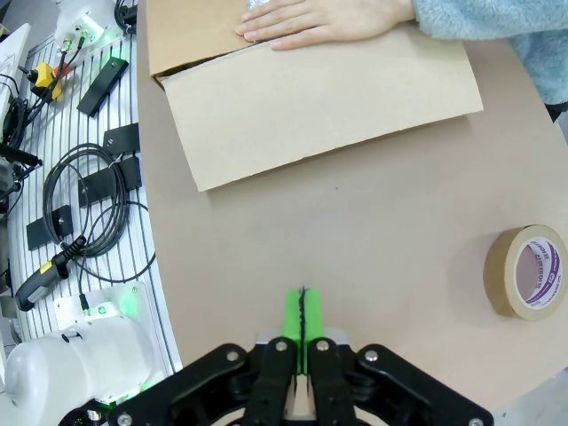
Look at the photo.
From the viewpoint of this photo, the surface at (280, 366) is 94 mm away.
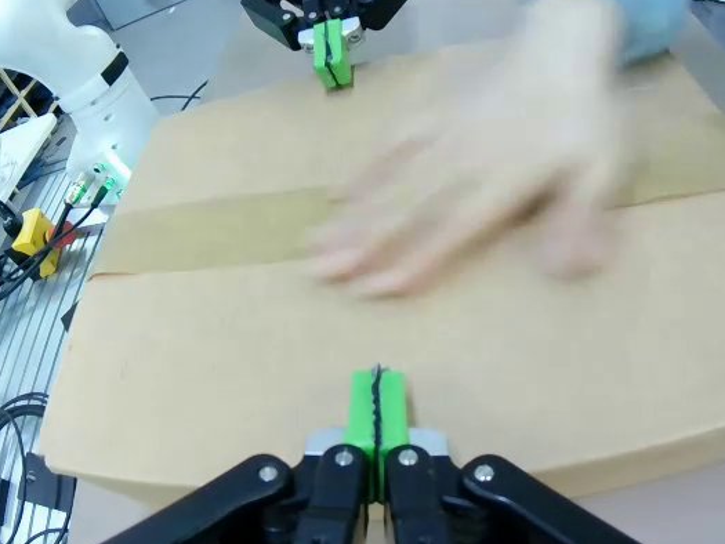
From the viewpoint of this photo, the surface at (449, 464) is 106 mm away.
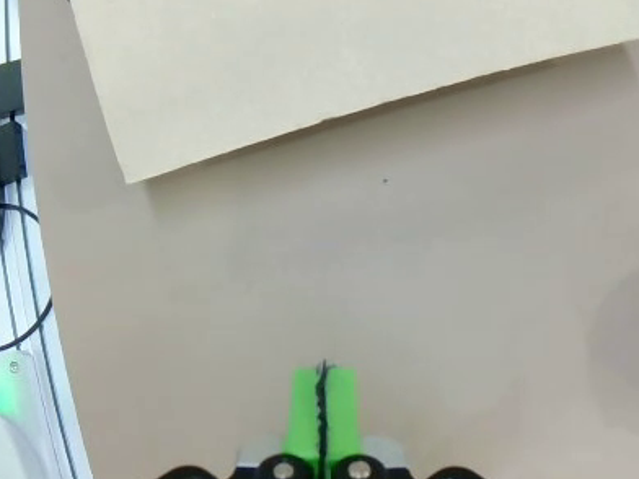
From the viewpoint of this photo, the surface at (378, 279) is 364 mm away.
